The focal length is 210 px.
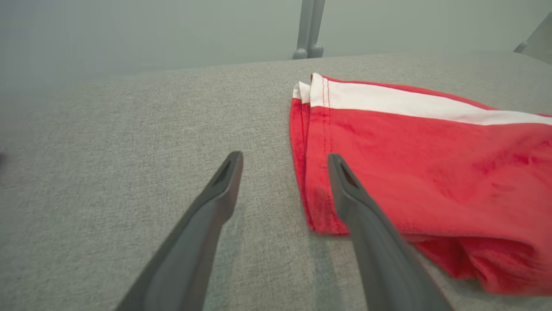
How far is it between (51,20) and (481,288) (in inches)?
27.06

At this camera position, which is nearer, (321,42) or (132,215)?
(132,215)

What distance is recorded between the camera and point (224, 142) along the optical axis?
6.62 inches

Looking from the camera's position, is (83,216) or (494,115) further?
(494,115)

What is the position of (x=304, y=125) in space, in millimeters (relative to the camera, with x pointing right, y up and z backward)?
(25, 20, -173)

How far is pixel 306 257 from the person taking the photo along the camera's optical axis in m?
0.117

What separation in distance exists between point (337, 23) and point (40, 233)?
25.67 inches

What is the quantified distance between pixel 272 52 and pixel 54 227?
538mm

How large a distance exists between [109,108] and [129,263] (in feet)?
0.491

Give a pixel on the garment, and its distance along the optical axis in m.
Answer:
(431, 172), 0.139 m

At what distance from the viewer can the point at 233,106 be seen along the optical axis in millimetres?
201

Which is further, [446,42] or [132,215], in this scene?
[446,42]

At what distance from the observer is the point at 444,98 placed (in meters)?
0.183

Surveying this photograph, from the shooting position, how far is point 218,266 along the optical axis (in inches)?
4.41

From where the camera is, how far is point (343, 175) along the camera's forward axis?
0.086 m

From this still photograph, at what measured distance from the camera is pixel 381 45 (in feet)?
2.067

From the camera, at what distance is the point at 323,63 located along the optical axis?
0.910 feet

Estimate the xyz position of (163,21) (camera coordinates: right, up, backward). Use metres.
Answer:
(-0.233, 0.269, -0.433)
